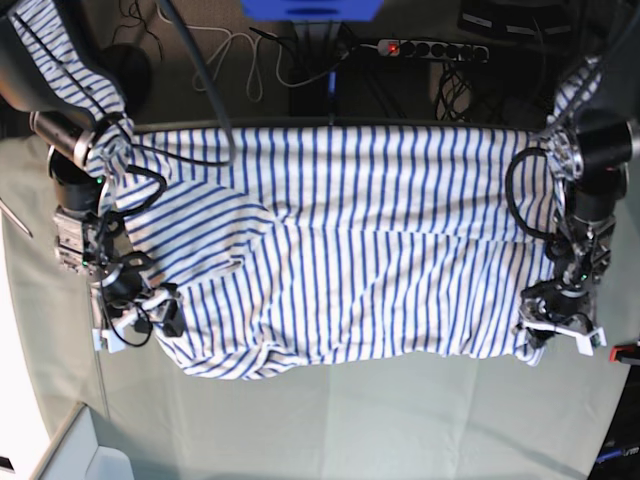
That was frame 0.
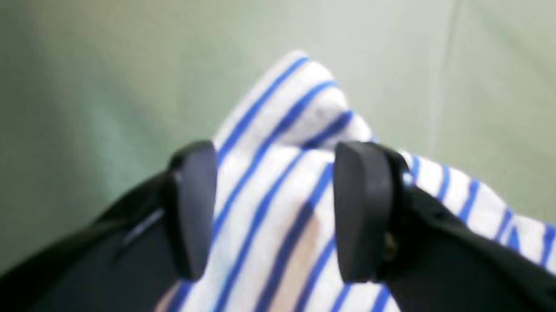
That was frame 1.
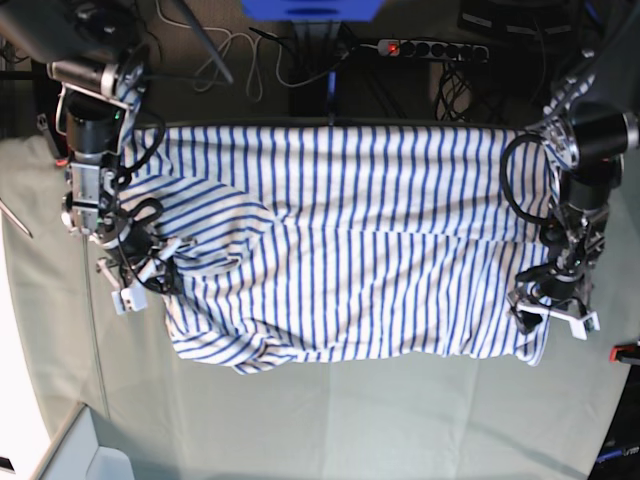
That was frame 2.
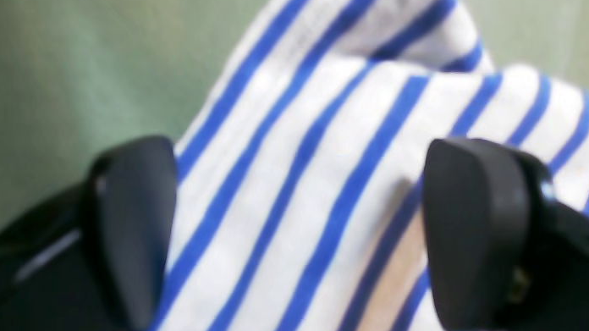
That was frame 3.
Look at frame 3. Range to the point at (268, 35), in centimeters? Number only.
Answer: 15.6
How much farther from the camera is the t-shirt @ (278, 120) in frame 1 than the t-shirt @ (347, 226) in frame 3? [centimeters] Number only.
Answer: 3.8
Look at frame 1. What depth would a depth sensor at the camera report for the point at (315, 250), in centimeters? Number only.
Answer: 15.8
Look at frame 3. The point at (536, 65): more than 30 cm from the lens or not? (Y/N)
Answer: N
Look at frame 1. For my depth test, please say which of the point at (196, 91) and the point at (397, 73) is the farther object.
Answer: point at (397, 73)
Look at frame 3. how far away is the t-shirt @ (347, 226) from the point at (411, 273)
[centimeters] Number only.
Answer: 2.5
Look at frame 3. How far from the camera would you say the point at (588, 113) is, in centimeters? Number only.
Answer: 16.6
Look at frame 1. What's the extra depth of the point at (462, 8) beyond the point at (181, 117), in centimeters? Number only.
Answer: 8.1
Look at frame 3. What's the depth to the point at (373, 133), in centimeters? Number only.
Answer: 14.6
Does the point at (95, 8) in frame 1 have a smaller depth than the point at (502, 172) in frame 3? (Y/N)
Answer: N
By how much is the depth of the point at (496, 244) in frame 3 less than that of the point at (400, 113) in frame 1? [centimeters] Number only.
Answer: 12.3
